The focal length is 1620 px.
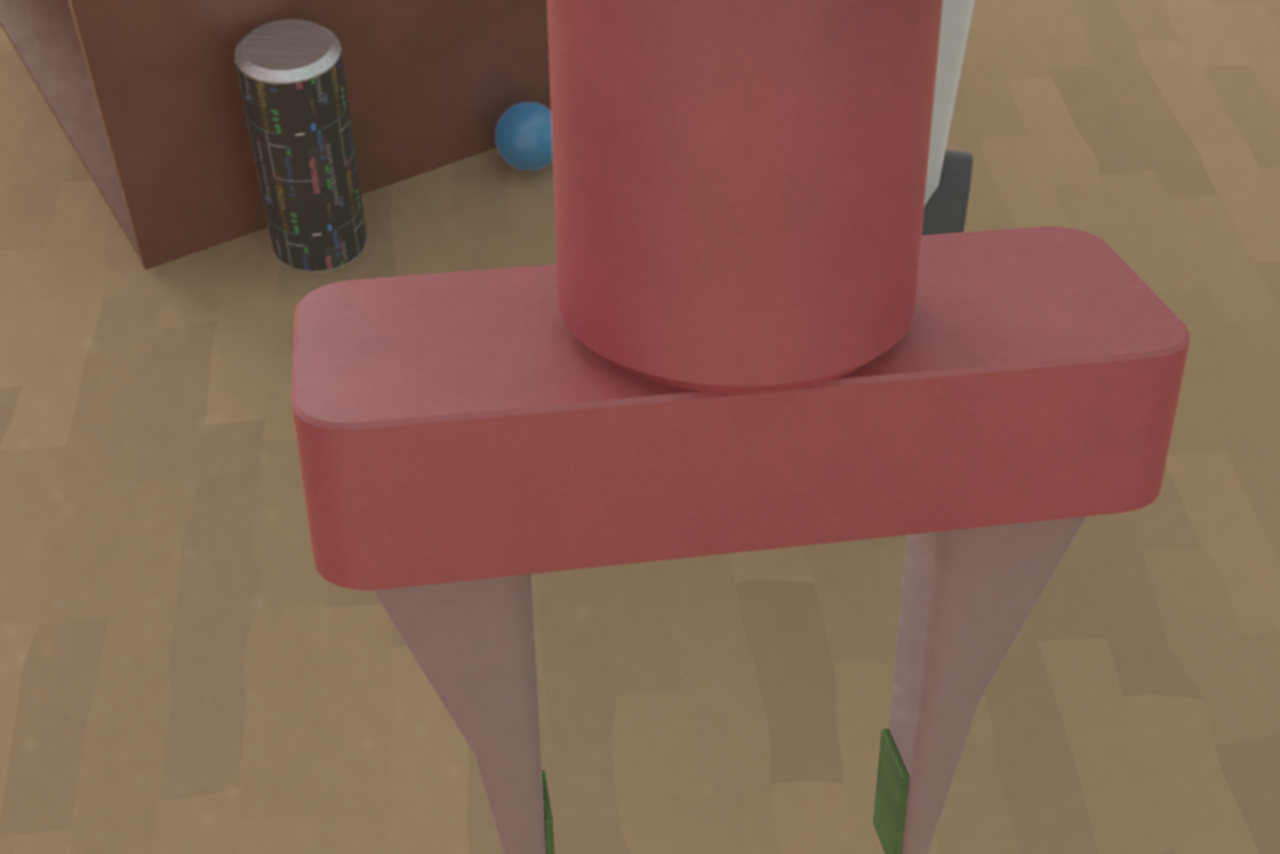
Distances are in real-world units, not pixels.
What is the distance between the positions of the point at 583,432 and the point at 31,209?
78.7 cm

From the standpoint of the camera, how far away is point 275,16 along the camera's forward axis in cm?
83.7

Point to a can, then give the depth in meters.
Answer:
(303, 144), 0.830 meters

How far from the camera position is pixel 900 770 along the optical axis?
0.307m

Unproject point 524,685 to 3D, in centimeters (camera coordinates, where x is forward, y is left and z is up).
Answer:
(27.5, 2.0, -4.4)

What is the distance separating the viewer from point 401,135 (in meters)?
0.933

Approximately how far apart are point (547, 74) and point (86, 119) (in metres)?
0.282

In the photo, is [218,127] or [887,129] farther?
[218,127]

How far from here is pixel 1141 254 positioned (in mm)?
921

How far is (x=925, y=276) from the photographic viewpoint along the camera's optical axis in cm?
26.6

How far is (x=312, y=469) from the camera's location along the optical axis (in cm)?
23.4

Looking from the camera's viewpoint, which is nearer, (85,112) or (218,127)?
(218,127)

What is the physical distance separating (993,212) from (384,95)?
1.172 ft

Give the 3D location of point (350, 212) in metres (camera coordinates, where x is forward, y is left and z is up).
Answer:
(0.878, 0.157, 0.117)

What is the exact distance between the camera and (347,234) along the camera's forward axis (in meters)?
0.885

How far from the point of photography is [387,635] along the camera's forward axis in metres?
0.734

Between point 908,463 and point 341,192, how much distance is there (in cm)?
66.1

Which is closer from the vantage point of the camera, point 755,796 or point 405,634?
point 405,634
